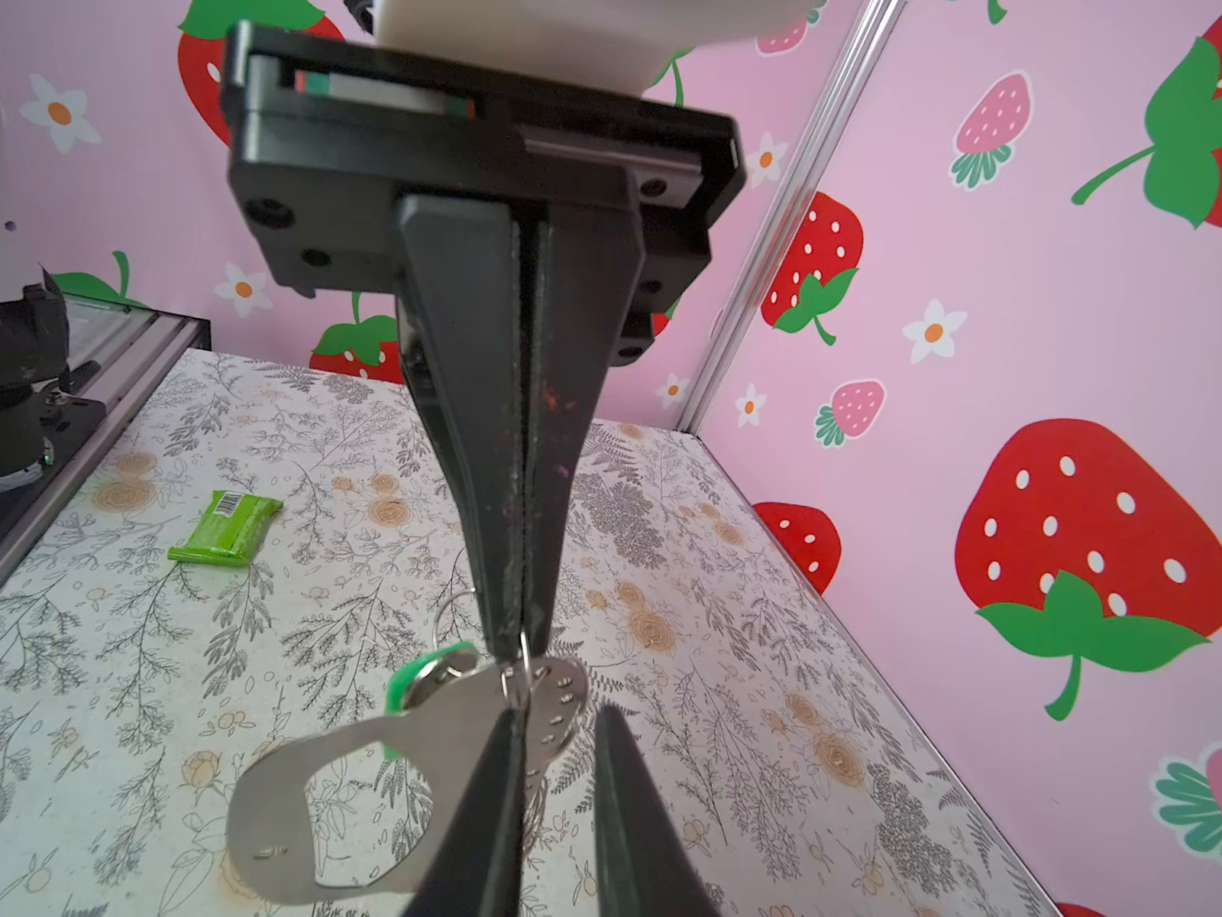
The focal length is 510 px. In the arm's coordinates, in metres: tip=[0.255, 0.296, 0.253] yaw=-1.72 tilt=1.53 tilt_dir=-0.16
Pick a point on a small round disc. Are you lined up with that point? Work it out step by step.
Small round disc: pixel (560, 698)
Going straight down, the gripper lands: below the image
Error right in the image ≈ 0.007 m
Error up in the image ≈ 0.020 m
Image right, in the arm's axes = (cos(yaw), sin(yaw)) = (cos(-1.72), sin(-1.72)) = (-0.149, -0.989)
Image up, in the arm's axes = (-sin(yaw), cos(yaw)) = (0.989, -0.149)
Move = error right × image right + error up × image up = 0.007 × (-0.149, -0.989) + 0.020 × (0.989, -0.149) = (0.019, -0.010) m
Target = tip + move = (0.255, 0.296) + (0.019, -0.010) = (0.274, 0.286) m
Length of the move = √(0.019² + (-0.010)²) = 0.021 m
Lined up (within 0.02 m)? 0.021 ≥ 0.02, so no
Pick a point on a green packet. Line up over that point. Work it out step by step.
Green packet: pixel (226, 528)
Going straight down, the gripper lands: below the image
Error right in the image ≈ -0.187 m
Error up in the image ≈ 0.264 m
Image right, in the arm's axes = (cos(yaw), sin(yaw)) = (cos(-1.72), sin(-1.72)) = (-0.149, -0.989)
Image up, in the arm's axes = (-sin(yaw), cos(yaw)) = (0.989, -0.149)
Move = error right × image right + error up × image up = -0.187 × (-0.149, -0.989) + 0.264 × (0.989, -0.149) = (0.289, 0.146) m
Target = tip + move = (0.255, 0.296) + (0.289, 0.146) = (0.544, 0.442) m
Length of the move = √(0.289² + 0.146²) = 0.324 m
Lined up before the move (within 0.02 m)? 0.324 ≥ 0.02, so no
